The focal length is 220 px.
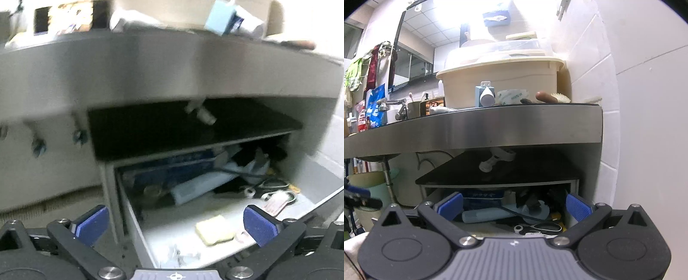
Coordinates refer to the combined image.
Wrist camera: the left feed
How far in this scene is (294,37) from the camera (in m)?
0.468

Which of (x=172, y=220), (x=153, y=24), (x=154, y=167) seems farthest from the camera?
(x=154, y=167)

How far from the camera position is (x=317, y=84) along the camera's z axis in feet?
1.087

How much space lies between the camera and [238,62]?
0.818 feet

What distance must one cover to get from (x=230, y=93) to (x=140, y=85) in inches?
4.47

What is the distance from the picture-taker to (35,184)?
715mm

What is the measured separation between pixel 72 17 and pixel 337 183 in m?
0.661

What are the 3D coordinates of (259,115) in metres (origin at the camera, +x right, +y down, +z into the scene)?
(0.215, -0.062, 0.522)

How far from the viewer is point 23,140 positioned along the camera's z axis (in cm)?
64.0

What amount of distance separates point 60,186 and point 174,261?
2.049ft

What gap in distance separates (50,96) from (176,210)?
320 millimetres

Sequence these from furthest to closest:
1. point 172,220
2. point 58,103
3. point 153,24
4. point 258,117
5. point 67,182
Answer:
point 67,182 → point 258,117 → point 172,220 → point 153,24 → point 58,103

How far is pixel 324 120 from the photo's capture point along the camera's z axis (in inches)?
16.90

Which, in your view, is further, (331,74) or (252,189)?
(252,189)

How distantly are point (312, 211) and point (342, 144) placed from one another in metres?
0.266

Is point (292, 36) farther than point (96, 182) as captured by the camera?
No

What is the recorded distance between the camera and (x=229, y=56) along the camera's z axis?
0.791 feet

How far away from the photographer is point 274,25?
1.683 feet

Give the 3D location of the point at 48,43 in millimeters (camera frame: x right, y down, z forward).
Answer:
(-109, -87, 163)

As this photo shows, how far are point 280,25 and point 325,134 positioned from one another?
0.311 meters

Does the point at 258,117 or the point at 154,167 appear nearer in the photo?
the point at 154,167

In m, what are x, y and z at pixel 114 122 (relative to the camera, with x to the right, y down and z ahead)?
(-0.120, -0.038, 0.453)

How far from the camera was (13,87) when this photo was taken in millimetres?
165
